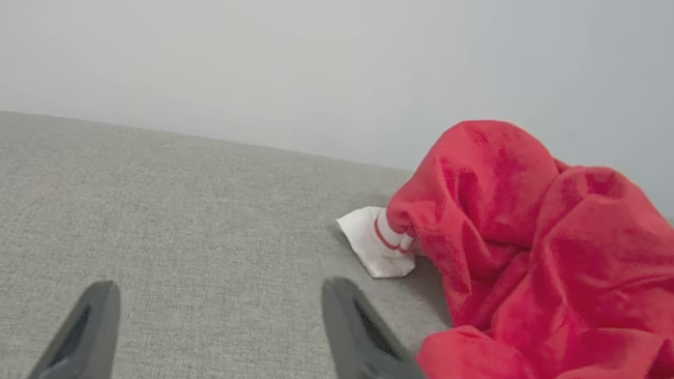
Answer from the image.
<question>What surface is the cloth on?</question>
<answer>It is on a grey, fabric-like surface in front of a pale wall.</answer>
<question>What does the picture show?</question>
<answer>A crumpled red cloth with a white tag or piece sticking out lies on a grey woven surface against a pale wall, with two dark gripper fingers at the bottom.</answer>
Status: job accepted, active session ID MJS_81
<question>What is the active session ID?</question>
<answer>The active session ID is MJS_81.</answer>
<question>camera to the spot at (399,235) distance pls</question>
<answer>approximately 30.9 centimeters</answer>
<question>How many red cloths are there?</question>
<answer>Just one.</answer>
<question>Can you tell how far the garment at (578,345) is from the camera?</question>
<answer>approximately 26.2 centimeters</answer>
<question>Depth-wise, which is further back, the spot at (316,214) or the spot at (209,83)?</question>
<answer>the spot at (209,83)</answer>
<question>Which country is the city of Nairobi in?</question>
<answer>Nairobi is in Kenya.</answer>
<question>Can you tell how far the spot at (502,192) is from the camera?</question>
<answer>approximately 32.2 centimeters</answer>
